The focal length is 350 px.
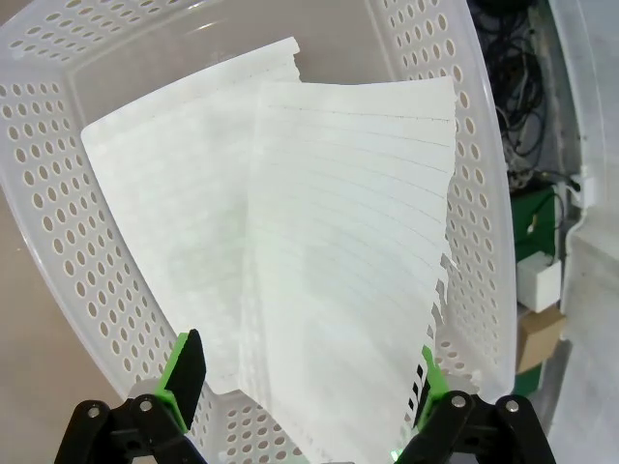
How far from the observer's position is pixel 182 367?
0.366ft

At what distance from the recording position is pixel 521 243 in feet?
3.518

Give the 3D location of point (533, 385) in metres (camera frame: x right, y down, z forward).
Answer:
(1.053, 0.674, 1.321)

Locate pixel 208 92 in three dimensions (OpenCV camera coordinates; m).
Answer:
(-0.056, -0.082, 0.177)

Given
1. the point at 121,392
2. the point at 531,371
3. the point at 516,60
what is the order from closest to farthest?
the point at 121,392
the point at 516,60
the point at 531,371

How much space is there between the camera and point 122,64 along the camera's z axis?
0.540 ft

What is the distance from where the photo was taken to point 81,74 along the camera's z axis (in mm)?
162

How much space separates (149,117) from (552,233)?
1309 millimetres

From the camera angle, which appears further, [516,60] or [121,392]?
[516,60]

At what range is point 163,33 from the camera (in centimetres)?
16.2

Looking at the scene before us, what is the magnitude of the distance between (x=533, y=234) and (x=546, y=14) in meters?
0.828

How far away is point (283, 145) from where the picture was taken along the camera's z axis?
0.174m

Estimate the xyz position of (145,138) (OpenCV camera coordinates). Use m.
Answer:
(-0.094, -0.059, 0.181)

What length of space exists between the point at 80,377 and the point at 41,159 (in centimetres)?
19.4

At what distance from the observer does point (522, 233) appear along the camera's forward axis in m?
1.053

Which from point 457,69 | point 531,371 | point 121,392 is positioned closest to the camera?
point 457,69

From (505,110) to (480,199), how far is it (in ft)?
3.729

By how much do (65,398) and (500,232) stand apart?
359mm

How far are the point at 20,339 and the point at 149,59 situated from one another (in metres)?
0.248

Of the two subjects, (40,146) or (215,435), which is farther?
(215,435)

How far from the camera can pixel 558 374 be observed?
51.98 inches

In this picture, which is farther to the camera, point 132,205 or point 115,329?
point 132,205

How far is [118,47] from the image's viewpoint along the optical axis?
16.0 cm
